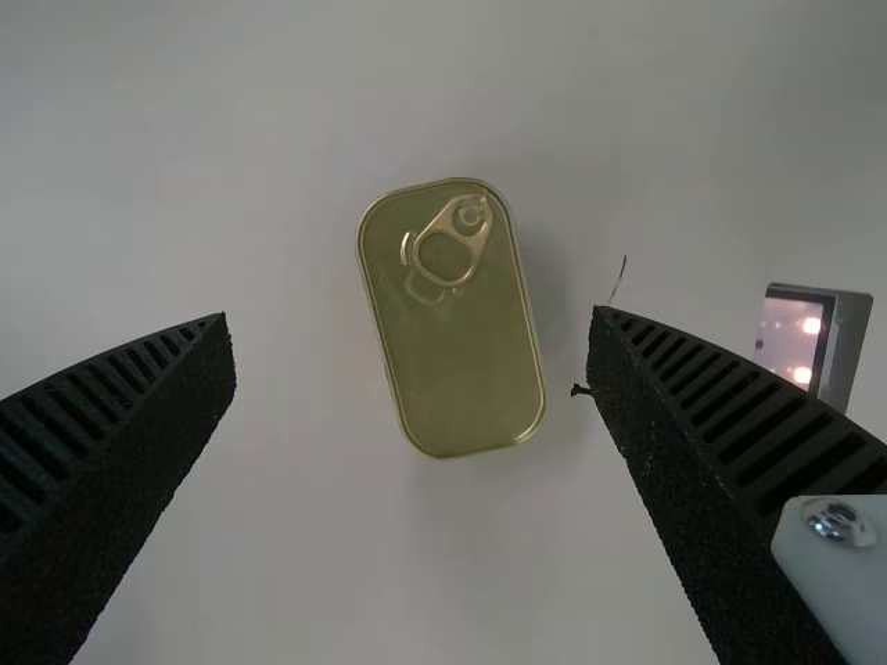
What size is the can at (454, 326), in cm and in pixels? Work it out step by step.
True span ≈ 10.1 cm
Endpoints: (421, 184), (484, 451)
Span in pixels = √((484 − 421)² + (451 − 184)²) = 274 px
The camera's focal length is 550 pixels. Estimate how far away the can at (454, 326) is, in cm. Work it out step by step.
Depth = focal length × true span / span in pixels = 550 × 10.1 / 274 = 20.3 cm
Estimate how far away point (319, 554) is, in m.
0.264
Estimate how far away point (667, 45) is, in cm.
23.0
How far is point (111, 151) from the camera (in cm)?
23.2
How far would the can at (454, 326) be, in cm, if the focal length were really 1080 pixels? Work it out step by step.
Depth = focal length × true span / span in pixels = 1080 × 10.1 / 274 = 39.8 cm
